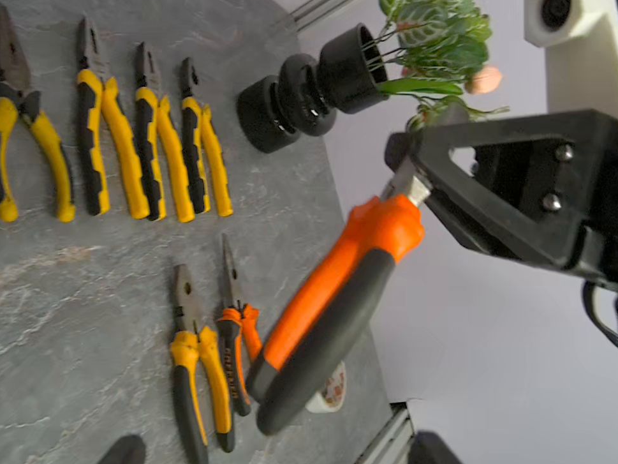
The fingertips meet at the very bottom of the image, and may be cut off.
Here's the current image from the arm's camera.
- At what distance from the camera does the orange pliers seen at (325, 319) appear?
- 168 millimetres
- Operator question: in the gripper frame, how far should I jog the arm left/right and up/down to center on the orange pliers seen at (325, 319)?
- 22 millimetres right; 22 millimetres down
